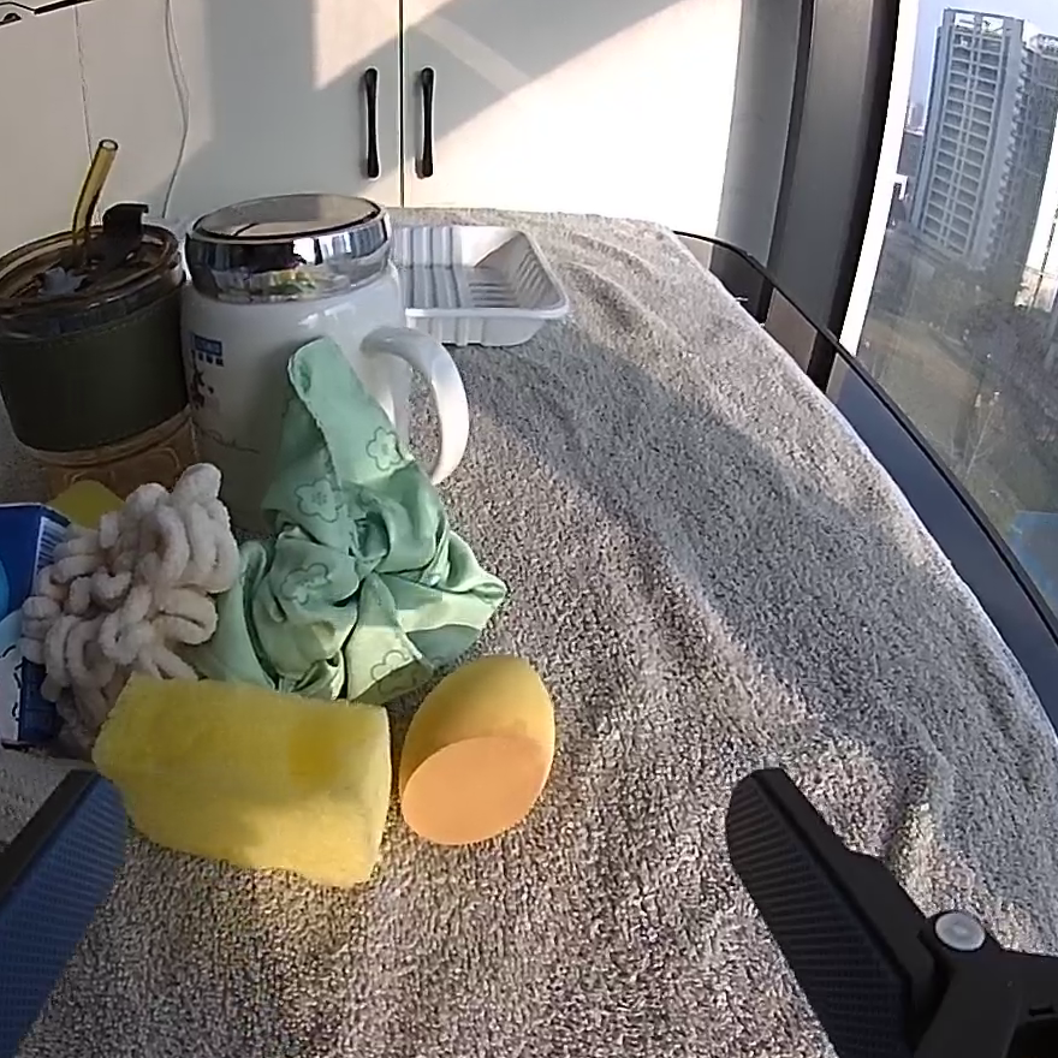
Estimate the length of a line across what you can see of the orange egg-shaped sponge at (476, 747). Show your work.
Actual size ≈ 4.9 cm
Opposite edges: (476, 659), (476, 840)
Size in pixels = 840 − 659 = 181 px
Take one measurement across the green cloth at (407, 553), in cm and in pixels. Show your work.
Actual size ≈ 7.8 cm
Opposite edges: (263, 505), (502, 585)
Size in pixels = √((502 − 263)² + (585 − 505)²) = 252 px
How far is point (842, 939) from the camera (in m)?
0.07
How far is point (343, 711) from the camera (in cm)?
15.7
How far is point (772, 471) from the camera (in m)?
0.33
